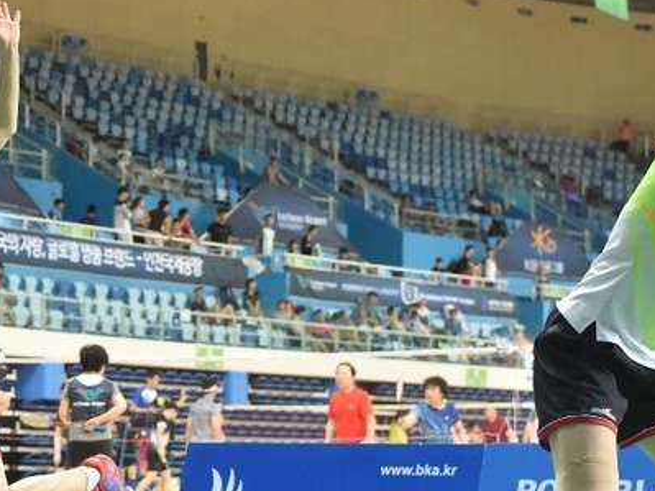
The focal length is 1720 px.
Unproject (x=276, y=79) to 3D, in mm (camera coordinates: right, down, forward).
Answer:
(-1194, -3884, 40349)

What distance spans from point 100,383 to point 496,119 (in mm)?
31464

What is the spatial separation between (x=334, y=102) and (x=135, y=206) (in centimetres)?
1141

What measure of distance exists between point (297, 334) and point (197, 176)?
22.8ft

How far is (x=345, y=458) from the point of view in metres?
10.3

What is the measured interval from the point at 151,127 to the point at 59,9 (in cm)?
374

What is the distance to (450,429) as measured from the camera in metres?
16.7

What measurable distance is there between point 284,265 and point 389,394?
299cm

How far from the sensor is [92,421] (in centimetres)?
1359

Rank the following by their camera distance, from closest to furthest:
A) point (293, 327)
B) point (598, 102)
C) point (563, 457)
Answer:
1. point (563, 457)
2. point (293, 327)
3. point (598, 102)

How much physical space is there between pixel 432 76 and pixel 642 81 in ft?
21.2

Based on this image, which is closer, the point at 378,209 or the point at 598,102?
the point at 378,209

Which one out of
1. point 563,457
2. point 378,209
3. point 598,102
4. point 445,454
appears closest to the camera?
point 563,457

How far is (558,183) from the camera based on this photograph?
42516 mm

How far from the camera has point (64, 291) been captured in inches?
1057

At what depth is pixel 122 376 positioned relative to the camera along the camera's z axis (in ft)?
86.7

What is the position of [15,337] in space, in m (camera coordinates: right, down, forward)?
(-4.49, 1.32, 24.59)

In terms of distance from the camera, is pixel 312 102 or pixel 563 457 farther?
pixel 312 102

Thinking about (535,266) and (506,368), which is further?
(535,266)

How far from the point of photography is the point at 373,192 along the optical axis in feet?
124

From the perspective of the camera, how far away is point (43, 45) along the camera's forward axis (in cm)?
3590

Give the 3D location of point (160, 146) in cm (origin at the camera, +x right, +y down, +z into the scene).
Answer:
(-338, -199, 3464)

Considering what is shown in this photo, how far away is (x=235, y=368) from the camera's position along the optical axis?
2747 centimetres
